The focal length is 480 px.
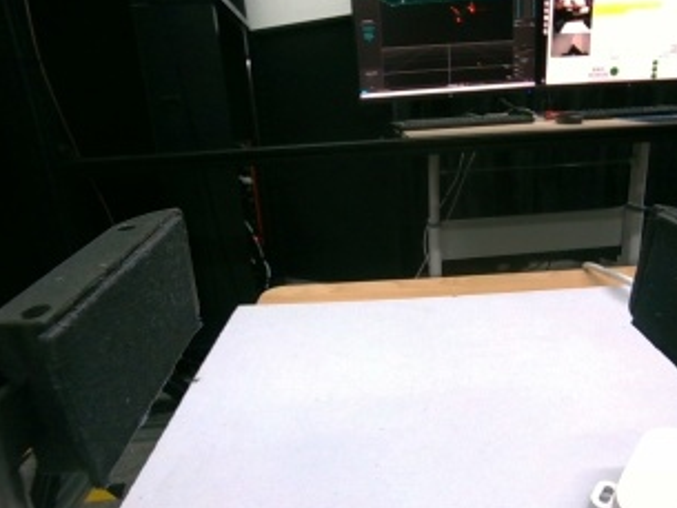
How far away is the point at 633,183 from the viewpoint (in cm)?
175.3

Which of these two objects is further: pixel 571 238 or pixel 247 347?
pixel 571 238

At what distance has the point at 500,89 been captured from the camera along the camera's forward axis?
5.472 feet

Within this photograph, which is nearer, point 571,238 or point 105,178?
point 105,178

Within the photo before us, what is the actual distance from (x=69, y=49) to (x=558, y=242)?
173.4 cm

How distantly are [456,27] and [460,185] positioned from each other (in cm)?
77.1

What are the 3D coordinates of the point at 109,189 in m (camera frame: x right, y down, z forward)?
(-0.614, -0.174, 1.350)

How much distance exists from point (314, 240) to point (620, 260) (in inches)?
52.25

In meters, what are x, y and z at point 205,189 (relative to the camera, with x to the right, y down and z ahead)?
(-0.416, -0.204, 1.557)

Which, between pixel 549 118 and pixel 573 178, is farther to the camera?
pixel 573 178

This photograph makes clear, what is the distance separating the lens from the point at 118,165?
47.70 inches

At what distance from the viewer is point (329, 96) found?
79.15 inches

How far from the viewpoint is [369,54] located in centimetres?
164.2

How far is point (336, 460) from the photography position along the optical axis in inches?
10.27

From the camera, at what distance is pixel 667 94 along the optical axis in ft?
6.088

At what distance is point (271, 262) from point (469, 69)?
1243 millimetres

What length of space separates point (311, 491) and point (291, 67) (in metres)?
2.025

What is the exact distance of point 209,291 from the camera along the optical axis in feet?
5.492

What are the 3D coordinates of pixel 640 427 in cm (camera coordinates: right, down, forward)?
(16.9, 9.7, 25.7)

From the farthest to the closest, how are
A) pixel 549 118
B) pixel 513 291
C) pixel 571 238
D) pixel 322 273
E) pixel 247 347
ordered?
pixel 322 273
pixel 571 238
pixel 549 118
pixel 513 291
pixel 247 347

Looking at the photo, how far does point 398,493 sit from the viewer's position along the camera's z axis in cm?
23.4

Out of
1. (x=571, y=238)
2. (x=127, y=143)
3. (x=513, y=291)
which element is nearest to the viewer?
(x=513, y=291)

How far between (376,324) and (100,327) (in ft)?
1.149
